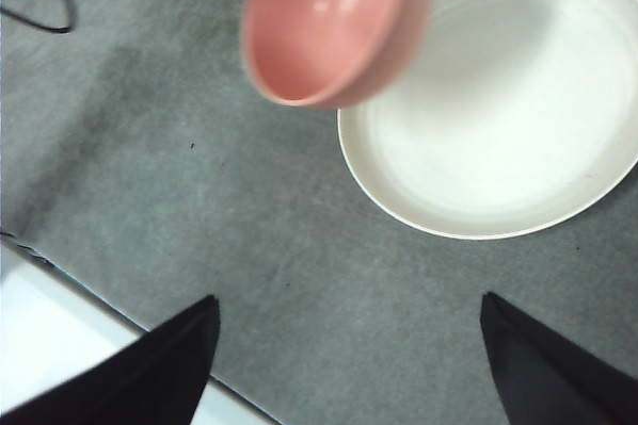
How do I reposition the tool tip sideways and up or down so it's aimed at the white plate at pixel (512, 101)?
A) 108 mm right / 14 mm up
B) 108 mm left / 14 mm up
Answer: A) 108 mm right / 14 mm up
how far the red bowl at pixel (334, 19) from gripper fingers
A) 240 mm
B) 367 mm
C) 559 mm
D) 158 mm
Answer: A) 240 mm
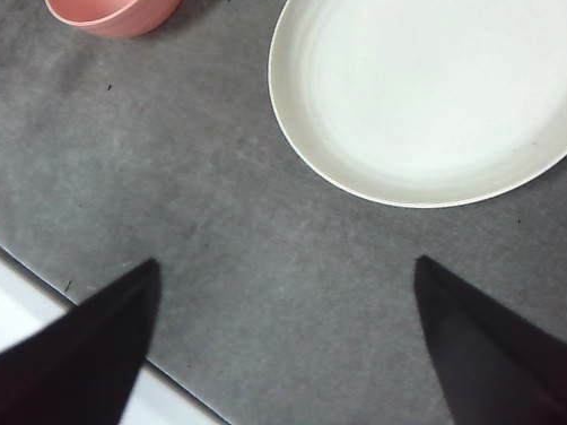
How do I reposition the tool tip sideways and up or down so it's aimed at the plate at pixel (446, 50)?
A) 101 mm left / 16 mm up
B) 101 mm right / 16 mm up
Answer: B) 101 mm right / 16 mm up
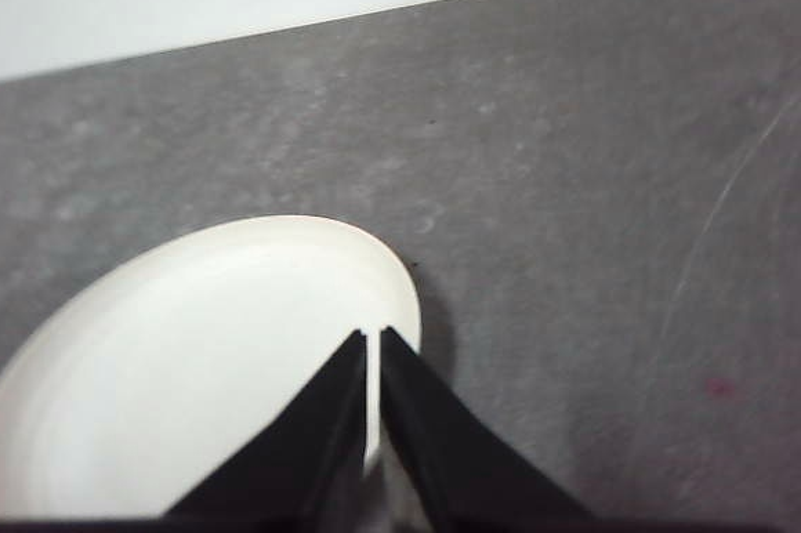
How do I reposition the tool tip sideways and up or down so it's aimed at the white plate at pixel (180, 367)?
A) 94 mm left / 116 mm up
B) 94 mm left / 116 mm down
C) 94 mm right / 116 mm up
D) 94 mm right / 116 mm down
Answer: B) 94 mm left / 116 mm down
